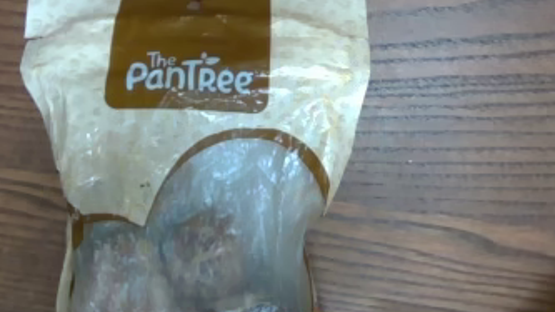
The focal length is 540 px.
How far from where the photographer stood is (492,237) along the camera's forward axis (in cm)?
26.9

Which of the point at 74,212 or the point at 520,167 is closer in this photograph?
the point at 74,212

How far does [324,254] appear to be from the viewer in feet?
0.88

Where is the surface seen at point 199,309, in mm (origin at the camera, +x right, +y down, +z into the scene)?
(-35, 68, 239)

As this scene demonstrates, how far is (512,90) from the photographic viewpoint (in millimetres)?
263

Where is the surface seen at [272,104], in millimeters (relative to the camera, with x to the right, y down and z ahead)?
(-2, -22, 236)

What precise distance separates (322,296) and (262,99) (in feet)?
0.35

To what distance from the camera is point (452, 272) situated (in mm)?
270

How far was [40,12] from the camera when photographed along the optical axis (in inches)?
9.96

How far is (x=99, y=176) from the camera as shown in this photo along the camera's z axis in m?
0.23

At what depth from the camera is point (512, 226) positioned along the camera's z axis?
0.881 ft

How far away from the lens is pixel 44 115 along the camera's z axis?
0.768ft

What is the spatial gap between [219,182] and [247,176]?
0.042 feet

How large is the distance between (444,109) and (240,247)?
11.8 centimetres

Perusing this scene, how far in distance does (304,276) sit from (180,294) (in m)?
0.06

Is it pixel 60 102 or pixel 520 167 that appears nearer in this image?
pixel 60 102

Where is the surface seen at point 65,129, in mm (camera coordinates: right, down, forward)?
(-89, -11, 229)

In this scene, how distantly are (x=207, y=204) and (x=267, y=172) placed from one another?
0.098 feet

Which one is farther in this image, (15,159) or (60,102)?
(15,159)

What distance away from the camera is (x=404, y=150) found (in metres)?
0.27

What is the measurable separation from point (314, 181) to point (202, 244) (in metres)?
0.06
